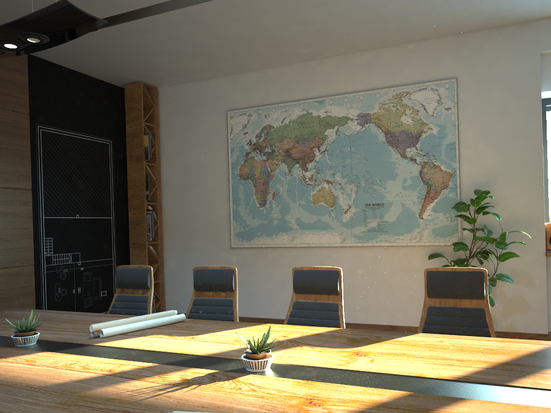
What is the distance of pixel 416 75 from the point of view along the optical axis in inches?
238

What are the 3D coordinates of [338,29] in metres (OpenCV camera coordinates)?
(0.73, -2.33, 5.57)

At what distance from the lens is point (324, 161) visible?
653 centimetres

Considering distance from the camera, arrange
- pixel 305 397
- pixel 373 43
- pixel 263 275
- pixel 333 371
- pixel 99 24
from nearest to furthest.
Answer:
pixel 305 397
pixel 333 371
pixel 99 24
pixel 373 43
pixel 263 275

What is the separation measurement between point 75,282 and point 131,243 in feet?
3.50

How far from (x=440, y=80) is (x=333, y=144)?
1.55 meters

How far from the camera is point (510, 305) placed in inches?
222

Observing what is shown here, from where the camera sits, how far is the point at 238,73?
705cm

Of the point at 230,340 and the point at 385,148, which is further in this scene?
the point at 385,148

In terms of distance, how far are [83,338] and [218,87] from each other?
17.0 ft

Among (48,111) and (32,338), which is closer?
(32,338)

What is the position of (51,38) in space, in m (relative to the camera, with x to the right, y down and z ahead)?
(-1.28, -1.08, 2.71)

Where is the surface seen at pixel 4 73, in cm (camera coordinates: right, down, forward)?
(-319, -183, 561)

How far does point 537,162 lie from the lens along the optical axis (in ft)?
18.0

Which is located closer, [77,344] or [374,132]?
[77,344]

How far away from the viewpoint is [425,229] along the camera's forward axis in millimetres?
6003

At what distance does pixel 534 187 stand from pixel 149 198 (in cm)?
522

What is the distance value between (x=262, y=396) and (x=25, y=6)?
4.81 meters

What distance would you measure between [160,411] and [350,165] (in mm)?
5137

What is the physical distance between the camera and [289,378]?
198cm

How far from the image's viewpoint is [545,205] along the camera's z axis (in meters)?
5.91

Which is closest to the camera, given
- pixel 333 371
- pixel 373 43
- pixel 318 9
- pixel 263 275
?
pixel 333 371

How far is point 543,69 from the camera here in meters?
5.58
